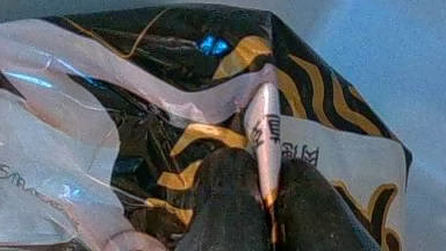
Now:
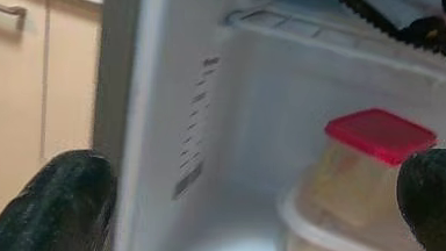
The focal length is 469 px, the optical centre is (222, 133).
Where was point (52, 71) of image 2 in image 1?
hidden
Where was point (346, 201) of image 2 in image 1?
out of view
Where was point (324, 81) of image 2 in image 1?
out of view
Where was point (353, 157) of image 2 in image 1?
out of view
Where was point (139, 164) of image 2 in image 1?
out of view
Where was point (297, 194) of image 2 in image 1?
out of view
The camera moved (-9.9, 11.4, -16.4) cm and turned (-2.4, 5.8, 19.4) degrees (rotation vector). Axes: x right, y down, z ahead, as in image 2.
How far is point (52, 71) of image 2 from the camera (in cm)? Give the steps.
In image 1: hidden, so can't triangulate
Depth by eye ~ 80.2 cm
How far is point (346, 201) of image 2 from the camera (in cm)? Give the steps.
In image 1: out of view, so can't triangulate
Depth by eye ~ 35.7 cm
